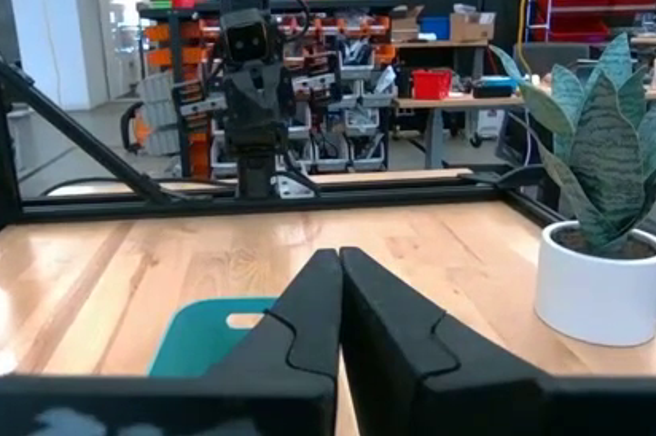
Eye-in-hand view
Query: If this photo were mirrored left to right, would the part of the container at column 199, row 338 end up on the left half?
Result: No
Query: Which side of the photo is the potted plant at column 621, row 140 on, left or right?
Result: Right
